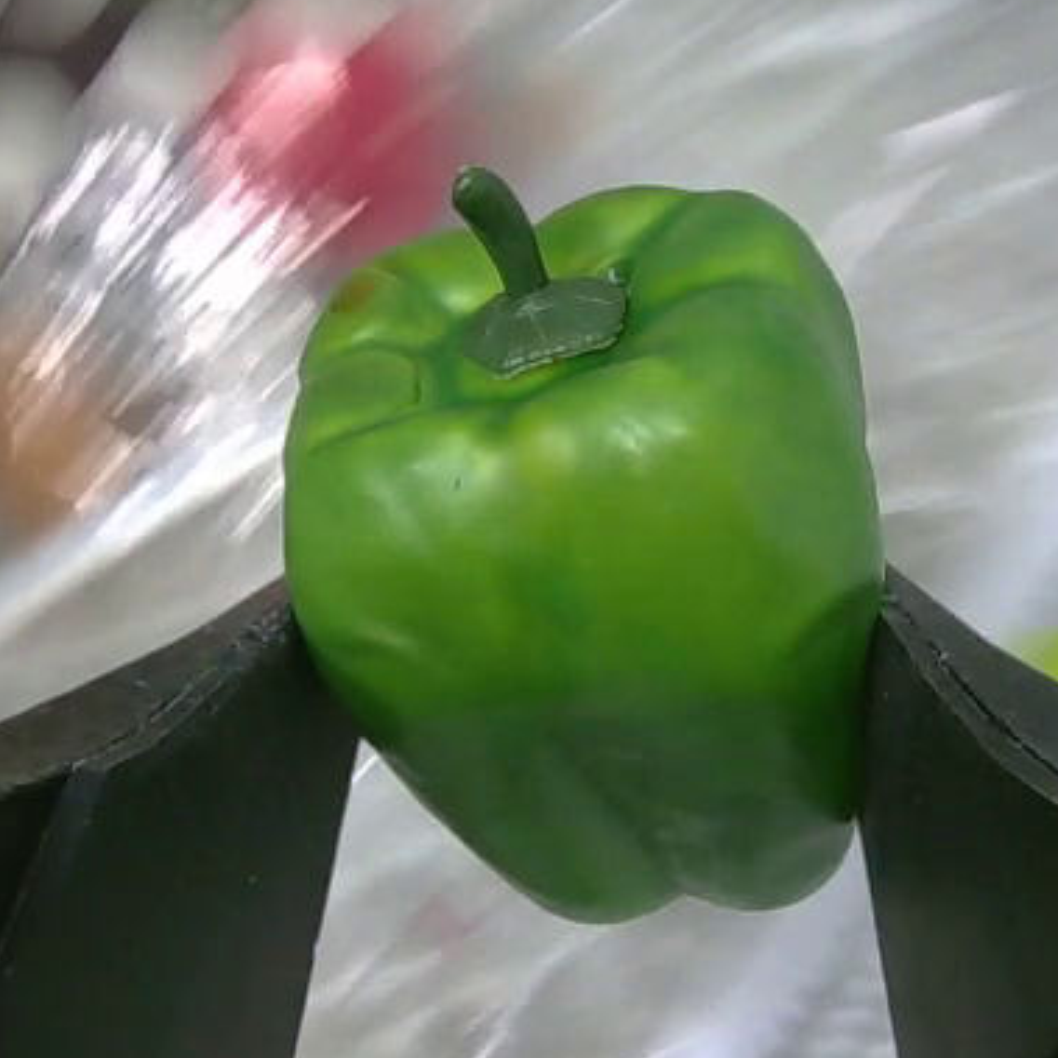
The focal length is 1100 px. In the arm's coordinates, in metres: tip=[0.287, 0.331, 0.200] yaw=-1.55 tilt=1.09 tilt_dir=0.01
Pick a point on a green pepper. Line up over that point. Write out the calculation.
Green pepper: at (584, 515)
Where the gripper would land: (602, 577)
Offset right in the image ~ -0.001 m
Offset up in the image ~ 0.002 m
Image right, in the arm's axes = (cos(yaw), sin(yaw)) = (cos(-1.55), sin(-1.55)) = (0.021, -1.000)
Image up, in the arm's axes = (-sin(yaw), cos(yaw)) = (1.000, 0.021)
Move = offset right * image right + offset up * image up = -0.001 * (0.021, -1.000) + 0.002 * (1.000, 0.021) = (0.002, 0.001) m
New position = tip + move = (0.287, 0.331) + (0.002, 0.001) = (0.289, 0.332) m
Distance to move = sqrt(0.002**2 + 0.001**2) = 0.002 m
Lined up already (within 0.02 m)? 0.002 < 0.02, so yes
